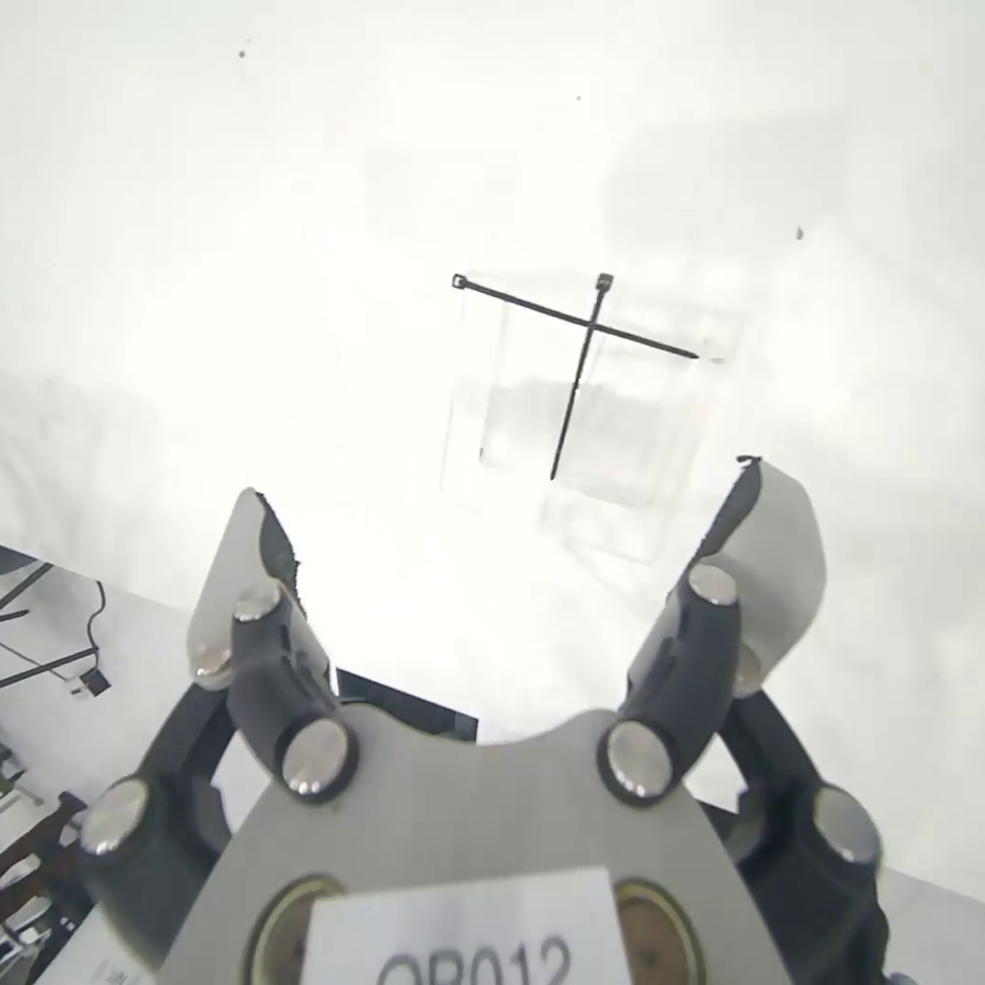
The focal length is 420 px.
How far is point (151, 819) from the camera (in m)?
0.061
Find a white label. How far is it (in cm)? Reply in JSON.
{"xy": [548, 928], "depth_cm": 4.7}
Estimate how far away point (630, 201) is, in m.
0.152
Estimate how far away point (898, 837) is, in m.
0.204
